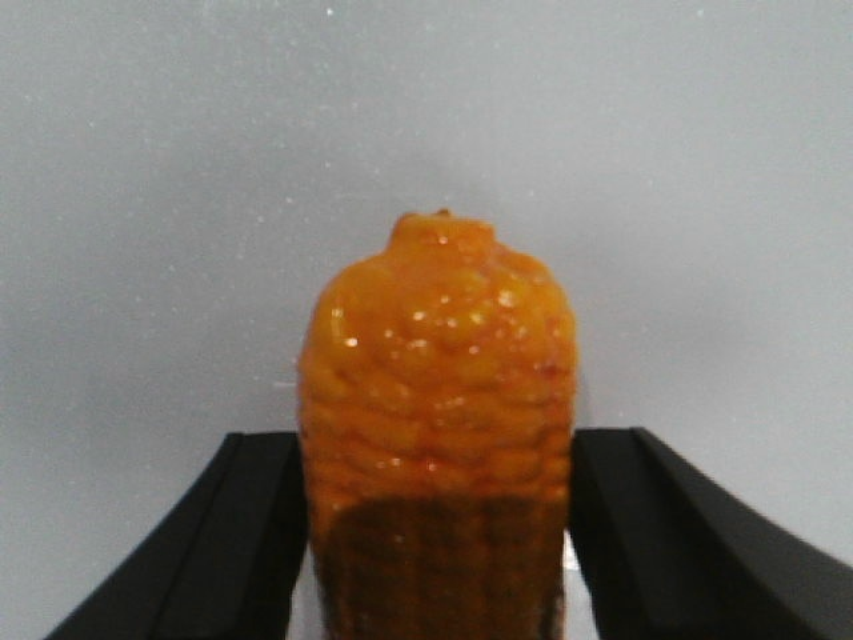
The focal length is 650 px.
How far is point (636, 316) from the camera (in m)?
0.13
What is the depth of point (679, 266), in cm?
13.3
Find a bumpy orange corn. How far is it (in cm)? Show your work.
Location: (440, 359)
Edge pixels: (301, 425), (569, 425)
Size in pixels = 569 − 301 = 268 px
True size ≈ 4.0 cm
Depth = focal length × true size / size in pixels = 650 × 4.0 / 268 = 9.7 cm
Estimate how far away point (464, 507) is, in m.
0.09
